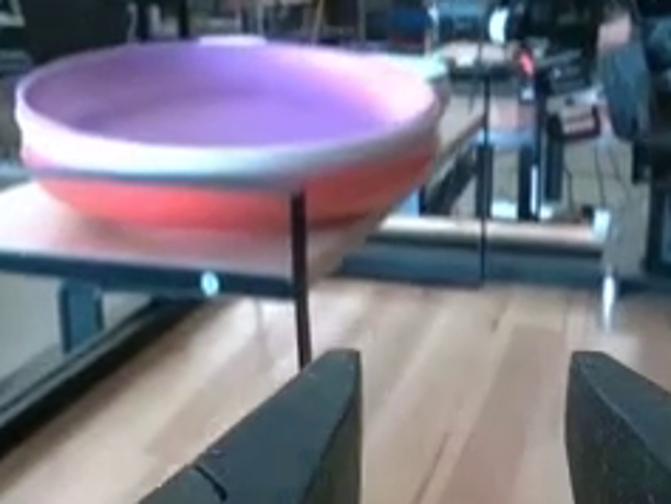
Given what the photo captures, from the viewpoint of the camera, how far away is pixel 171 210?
14.56 inches

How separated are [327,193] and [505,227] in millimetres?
506

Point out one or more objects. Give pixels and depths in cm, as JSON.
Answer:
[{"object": "shelf", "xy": [49, 239], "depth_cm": 40.2}]

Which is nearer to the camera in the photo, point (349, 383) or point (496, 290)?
point (349, 383)

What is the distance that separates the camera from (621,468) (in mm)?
85

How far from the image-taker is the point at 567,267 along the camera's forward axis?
76.1 cm

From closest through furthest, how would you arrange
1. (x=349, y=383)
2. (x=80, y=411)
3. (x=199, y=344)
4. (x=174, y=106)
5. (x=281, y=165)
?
(x=349, y=383), (x=281, y=165), (x=174, y=106), (x=80, y=411), (x=199, y=344)

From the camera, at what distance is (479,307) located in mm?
719

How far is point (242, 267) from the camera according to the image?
0.36 meters

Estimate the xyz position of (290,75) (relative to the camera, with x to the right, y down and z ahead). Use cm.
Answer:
(-2.3, -9.5, 49.1)

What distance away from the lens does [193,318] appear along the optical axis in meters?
0.72

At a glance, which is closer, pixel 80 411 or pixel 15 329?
pixel 80 411

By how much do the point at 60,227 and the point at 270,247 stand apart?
103 mm

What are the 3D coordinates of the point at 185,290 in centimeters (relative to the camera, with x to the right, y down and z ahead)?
(-5.9, 1.5, 37.1)

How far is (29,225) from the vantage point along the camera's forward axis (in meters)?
0.42

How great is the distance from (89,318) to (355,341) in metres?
0.20

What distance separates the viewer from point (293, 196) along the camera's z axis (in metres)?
0.35
